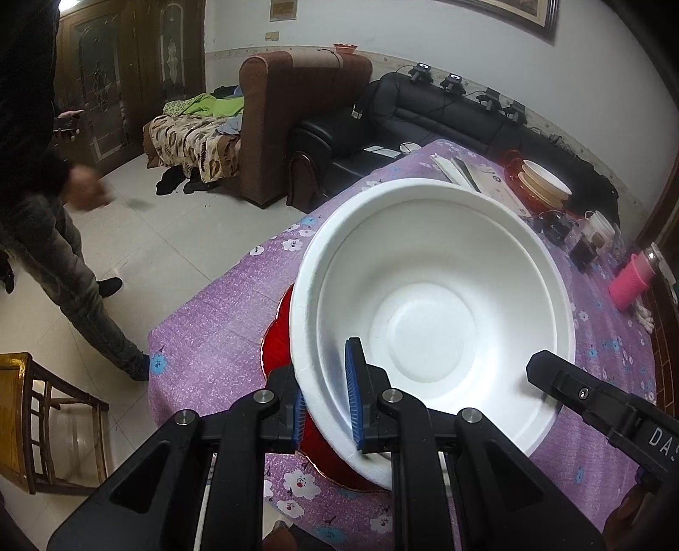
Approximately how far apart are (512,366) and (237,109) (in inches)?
81.76

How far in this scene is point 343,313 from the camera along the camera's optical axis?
0.125m

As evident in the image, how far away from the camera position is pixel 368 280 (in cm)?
13.7

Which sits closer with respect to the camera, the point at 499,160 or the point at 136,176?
the point at 499,160

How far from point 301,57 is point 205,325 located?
134.0 cm

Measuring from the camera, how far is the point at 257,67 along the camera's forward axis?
865 mm

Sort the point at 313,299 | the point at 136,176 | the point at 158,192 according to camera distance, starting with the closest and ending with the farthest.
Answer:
the point at 313,299
the point at 158,192
the point at 136,176

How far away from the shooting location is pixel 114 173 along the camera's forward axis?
1813mm

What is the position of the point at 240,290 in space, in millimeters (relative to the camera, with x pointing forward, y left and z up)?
(242, 82, -12)

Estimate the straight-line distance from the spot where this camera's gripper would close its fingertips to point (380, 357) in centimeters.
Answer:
3.2

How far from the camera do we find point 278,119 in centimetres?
113.4

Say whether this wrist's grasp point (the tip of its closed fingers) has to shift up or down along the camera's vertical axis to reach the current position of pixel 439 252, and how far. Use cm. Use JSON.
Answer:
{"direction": "up", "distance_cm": 5.0}

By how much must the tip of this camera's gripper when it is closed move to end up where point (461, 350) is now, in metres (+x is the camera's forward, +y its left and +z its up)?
(0.009, -0.082, -0.009)

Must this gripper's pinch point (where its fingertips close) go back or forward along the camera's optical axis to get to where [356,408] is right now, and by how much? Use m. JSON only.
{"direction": "back", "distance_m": 0.056}

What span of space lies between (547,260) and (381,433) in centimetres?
12.9

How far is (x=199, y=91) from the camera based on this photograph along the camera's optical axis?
2237 mm

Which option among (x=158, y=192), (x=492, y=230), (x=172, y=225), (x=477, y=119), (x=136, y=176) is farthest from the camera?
(x=136, y=176)

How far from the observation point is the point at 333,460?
12.8cm

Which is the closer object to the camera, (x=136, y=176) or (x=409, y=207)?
(x=409, y=207)

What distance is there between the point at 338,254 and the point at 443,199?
6.9cm

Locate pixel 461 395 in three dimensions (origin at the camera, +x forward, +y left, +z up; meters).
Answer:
(0.127, -0.079, -0.069)

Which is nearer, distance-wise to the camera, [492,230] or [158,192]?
[492,230]

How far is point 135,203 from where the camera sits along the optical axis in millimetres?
1509

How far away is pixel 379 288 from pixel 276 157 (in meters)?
1.382

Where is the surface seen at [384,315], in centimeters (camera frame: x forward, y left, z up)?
(14.6, -3.3, -2.1)

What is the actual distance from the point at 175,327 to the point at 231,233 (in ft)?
4.162

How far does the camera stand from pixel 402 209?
0.425 feet
